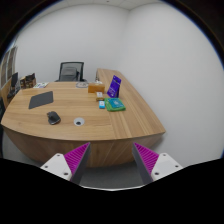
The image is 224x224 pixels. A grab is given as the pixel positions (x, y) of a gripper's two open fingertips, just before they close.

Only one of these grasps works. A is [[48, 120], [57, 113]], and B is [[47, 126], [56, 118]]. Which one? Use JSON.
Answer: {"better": "A", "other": "finger_hits_object"}

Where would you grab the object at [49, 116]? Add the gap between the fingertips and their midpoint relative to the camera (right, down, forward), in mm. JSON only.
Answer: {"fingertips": [[47, 118], [59, 115]], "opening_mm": 85, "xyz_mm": [-375, 33, 468]}

